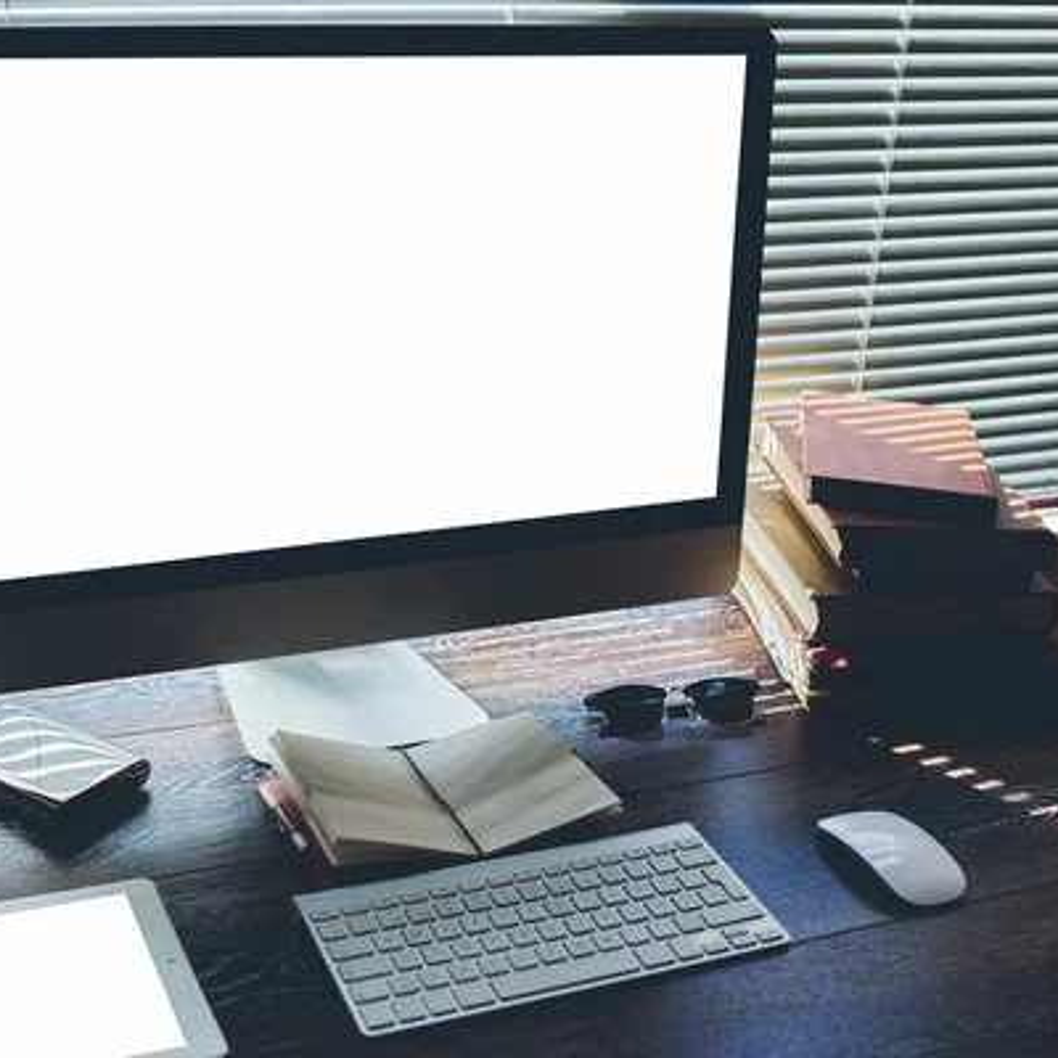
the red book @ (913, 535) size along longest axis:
0.8 feet
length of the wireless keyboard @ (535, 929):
0.9 feet
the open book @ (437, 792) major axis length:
0.7 feet
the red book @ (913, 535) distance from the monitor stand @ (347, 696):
1.5 feet
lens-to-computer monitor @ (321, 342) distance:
5.4 feet
